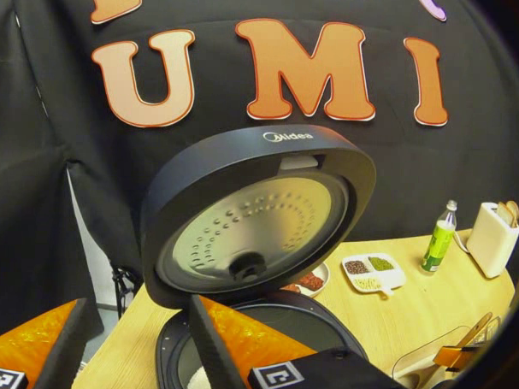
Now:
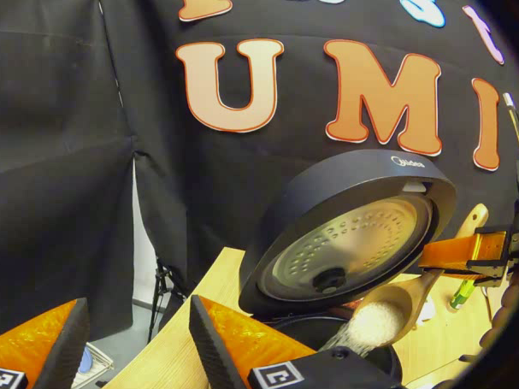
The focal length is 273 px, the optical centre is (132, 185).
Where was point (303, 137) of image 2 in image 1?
[226, 121]
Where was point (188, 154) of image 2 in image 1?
[120, 155]
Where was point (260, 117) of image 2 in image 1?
[180, 108]
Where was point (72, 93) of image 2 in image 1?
out of view
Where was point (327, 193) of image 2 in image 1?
[179, 187]
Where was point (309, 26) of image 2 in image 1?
[221, 10]
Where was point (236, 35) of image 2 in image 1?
[148, 30]
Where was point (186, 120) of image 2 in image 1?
[112, 122]
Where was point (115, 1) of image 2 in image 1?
[31, 12]
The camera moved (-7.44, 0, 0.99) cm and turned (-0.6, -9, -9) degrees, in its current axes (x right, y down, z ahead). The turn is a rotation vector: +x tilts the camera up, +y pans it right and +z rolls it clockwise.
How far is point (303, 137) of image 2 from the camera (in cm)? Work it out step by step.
Match in image 1: (226, 121)
Lens distortion: too large to triangulate
Depth: about 60.3 cm
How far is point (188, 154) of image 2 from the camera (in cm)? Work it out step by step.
Match in image 1: (120, 155)
Lens distortion: too large to triangulate
Depth: about 91.2 cm
